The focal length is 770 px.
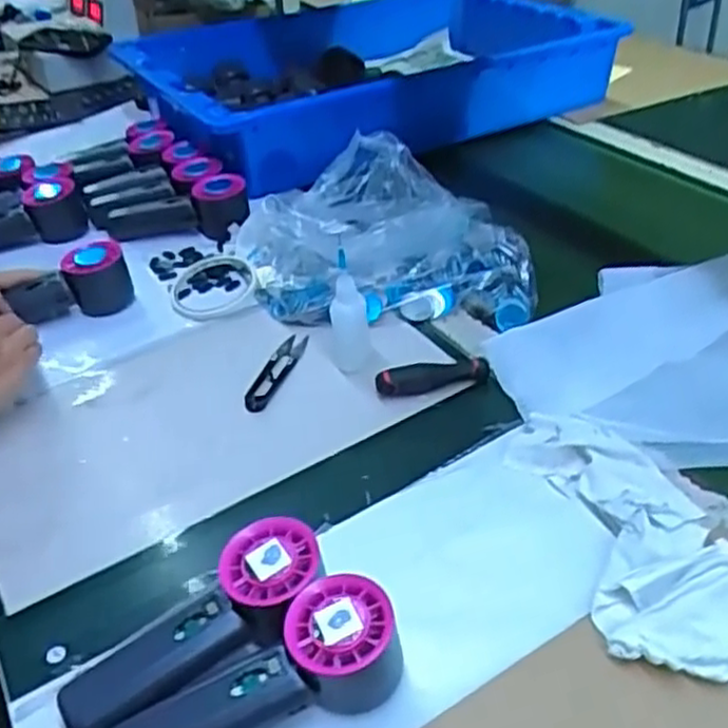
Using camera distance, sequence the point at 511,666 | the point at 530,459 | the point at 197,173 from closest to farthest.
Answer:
the point at 511,666, the point at 530,459, the point at 197,173

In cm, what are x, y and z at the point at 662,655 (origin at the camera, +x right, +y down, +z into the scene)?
(16.0, 15.6, 41.4)

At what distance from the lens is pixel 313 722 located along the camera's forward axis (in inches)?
16.13

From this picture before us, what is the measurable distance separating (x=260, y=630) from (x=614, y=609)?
202 mm

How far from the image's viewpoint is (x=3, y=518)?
0.542m

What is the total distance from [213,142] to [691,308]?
1.866ft

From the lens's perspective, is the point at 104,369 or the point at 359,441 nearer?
the point at 359,441

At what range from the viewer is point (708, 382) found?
584 millimetres

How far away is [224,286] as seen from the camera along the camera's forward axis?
0.778 meters

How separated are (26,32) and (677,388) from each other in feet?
5.173

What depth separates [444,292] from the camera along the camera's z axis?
28.04 inches

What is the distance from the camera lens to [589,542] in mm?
489

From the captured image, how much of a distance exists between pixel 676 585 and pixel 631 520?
0.175 ft

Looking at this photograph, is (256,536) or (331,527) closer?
(256,536)

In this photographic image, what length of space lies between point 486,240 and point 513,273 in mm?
63

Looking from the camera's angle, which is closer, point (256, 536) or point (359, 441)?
point (256, 536)

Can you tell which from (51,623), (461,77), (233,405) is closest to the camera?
(51,623)

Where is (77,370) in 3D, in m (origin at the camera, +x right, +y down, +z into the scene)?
(-0.255, 0.006, 0.688)

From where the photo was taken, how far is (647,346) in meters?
0.606

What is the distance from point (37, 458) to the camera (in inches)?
23.39

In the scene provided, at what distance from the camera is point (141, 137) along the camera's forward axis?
0.974m

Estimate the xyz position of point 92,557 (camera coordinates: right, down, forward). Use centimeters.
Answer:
(-18.0, 12.8, 51.2)

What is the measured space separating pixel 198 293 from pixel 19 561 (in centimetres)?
33.6
